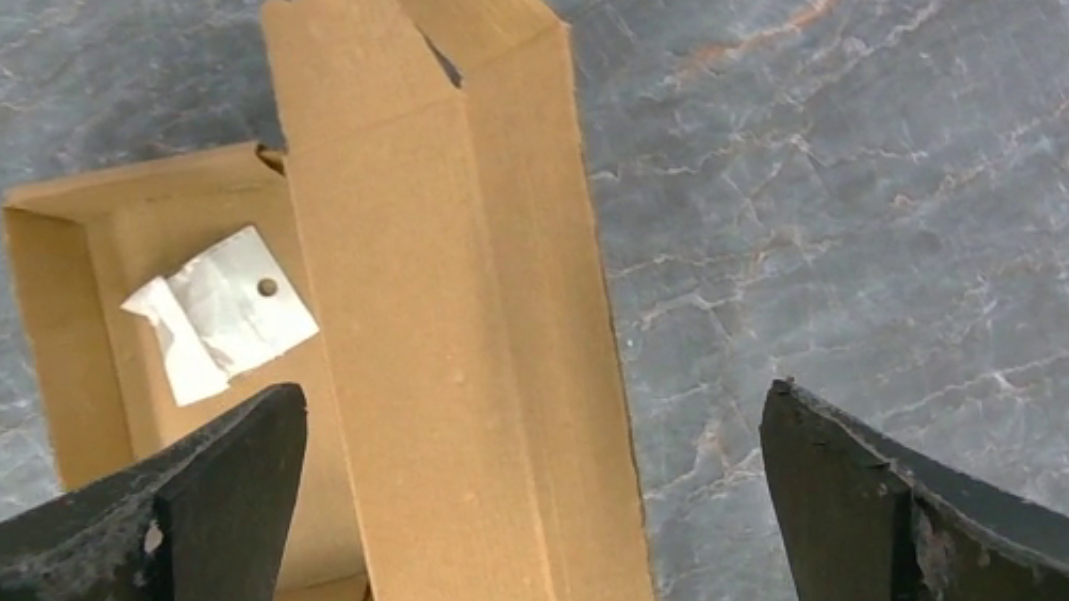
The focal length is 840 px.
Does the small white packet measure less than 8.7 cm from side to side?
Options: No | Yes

Yes

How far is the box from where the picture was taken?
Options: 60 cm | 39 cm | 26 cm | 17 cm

26 cm

